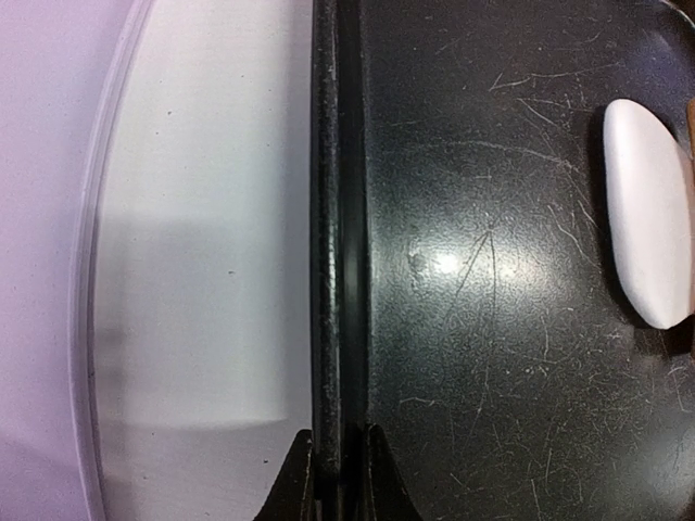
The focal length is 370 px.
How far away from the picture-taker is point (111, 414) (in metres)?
0.10

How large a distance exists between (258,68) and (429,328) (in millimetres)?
96

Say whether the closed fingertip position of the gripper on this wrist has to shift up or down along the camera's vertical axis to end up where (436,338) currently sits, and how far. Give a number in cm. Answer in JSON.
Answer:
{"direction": "up", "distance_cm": 2.9}

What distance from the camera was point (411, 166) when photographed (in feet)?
0.34

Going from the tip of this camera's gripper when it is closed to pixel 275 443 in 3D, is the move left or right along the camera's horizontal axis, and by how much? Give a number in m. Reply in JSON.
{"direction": "left", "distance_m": 0.018}

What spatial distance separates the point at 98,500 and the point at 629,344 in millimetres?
204

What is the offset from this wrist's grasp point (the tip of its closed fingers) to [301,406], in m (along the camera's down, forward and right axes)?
(-0.008, 0.008, -0.010)

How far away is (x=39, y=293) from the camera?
0.326 ft

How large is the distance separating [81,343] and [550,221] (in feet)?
0.52

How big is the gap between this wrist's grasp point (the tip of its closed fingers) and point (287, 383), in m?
0.02

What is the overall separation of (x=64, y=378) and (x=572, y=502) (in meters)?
0.19

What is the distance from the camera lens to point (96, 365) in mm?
101

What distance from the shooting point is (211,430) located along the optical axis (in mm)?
100

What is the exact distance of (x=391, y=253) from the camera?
0.10 m

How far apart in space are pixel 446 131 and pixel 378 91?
2.4cm

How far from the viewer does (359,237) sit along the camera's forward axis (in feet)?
0.33

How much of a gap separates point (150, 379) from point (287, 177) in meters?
0.08

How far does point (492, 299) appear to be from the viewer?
0.336 feet

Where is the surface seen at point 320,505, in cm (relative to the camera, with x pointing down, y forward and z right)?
(5.0, 6.1, -0.3)

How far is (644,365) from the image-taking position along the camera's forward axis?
0.10 m

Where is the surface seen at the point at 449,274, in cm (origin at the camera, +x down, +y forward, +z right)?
(0.6, 10.3, 3.2)

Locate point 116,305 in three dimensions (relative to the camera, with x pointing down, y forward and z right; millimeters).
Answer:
(16, 102, -70)
